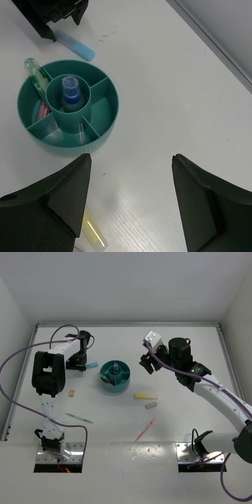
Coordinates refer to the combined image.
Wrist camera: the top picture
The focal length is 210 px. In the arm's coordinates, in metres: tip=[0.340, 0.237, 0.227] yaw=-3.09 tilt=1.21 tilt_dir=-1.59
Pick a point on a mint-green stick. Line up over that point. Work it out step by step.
Mint-green stick: at (35, 75)
Spot straight below the gripper: (107, 186)
Offset right in the picture ≈ -0.120 m
Offset up in the picture ≈ 0.148 m
Picture right, in the arm's axes = (cos(yaw), sin(yaw)) = (cos(-3.09), sin(-3.09)) = (-0.999, -0.052)
Picture up, in the arm's axes = (-sin(yaw), cos(yaw)) = (0.052, -0.999)
Move = offset right * picture right + offset up * picture up = -0.120 * (-0.999, -0.052) + 0.148 * (0.052, -0.999) = (0.128, -0.142) m
Goal = tip + move = (0.340, 0.237) + (0.128, -0.142) = (0.468, 0.095) m
Length of the move = sqrt(0.128^2 + (-0.142)^2) = 0.191 m
Lined up already (within 0.02 m)? 0.191 >= 0.02, so no
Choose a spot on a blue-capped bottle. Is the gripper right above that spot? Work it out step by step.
Blue-capped bottle: at (70, 91)
Spot straight below the gripper: (107, 186)
Offset right in the picture ≈ -0.060 m
Offset up in the picture ≈ 0.100 m
Picture right, in the arm's axes = (cos(yaw), sin(yaw)) = (cos(-3.09), sin(-3.09)) = (-0.999, -0.052)
Picture up, in the arm's axes = (-sin(yaw), cos(yaw)) = (0.052, -0.999)
Move = offset right * picture right + offset up * picture up = -0.060 * (-0.999, -0.052) + 0.100 * (0.052, -0.999) = (0.065, -0.097) m
Goal = tip + move = (0.340, 0.237) + (0.065, -0.097) = (0.405, 0.140) m
Length of the move = sqrt(0.065^2 + (-0.097)^2) = 0.117 m
Lined up (within 0.02 m)? 0.117 >= 0.02, so no
